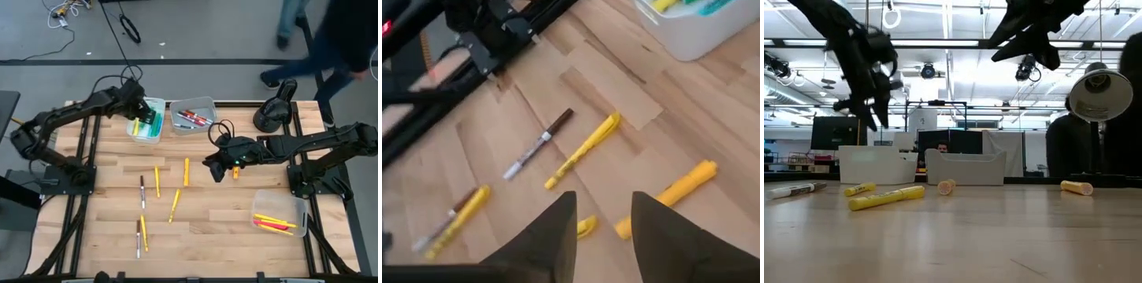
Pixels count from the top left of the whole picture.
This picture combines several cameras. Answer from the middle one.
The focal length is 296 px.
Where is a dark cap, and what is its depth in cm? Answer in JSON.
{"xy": [561, 121], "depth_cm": 42.0}
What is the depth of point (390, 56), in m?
0.77
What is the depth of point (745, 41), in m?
0.35
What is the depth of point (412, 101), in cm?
52.2
